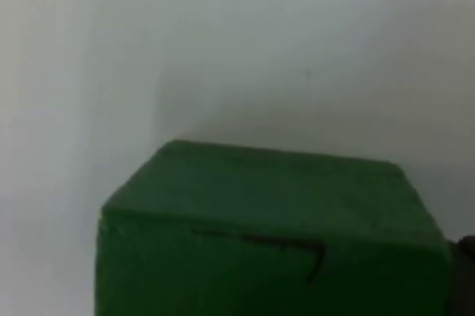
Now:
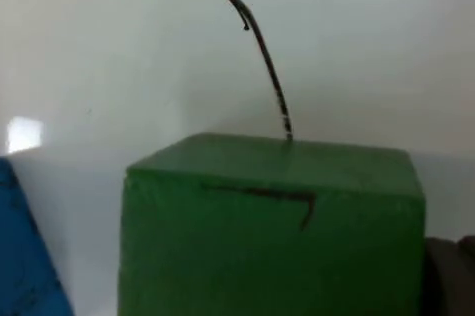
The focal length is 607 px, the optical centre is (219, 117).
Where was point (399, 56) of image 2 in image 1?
[61, 47]
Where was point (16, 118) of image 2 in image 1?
out of view
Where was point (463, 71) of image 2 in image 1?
[120, 60]
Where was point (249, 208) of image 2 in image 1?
moved
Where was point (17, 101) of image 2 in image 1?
out of view
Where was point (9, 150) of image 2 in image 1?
out of view
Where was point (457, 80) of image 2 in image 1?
[116, 69]
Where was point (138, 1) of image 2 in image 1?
out of view
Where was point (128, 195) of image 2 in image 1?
on the gripper
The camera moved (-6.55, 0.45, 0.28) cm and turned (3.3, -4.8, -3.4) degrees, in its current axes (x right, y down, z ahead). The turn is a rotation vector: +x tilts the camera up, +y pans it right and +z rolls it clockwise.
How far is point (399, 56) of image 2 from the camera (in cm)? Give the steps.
Same point in image 1: (61, 47)
Lens distortion: small
With the camera's turn undone = (61, 47) rotated by (-3.3, 4.8, 3.4) degrees = (118, 76)
Disparity in x = 118 − 399 = -281 px
Pixels from centre = 118 − 219 = -101 px
Depth = (focal length × move right − pixels from centre × move ahead) ÷ disparity = (607 × (-6.55) − (-101) × 0.28) ÷ (-281) = (-3975.85 − (-28.28)) ÷ (-281) = -3947.57 ÷ (-281) = 14.0 cm
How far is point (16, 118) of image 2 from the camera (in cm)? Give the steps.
Same point in image 1: out of view, so can't triangulate
Estimated depth ≈ 16.8 cm
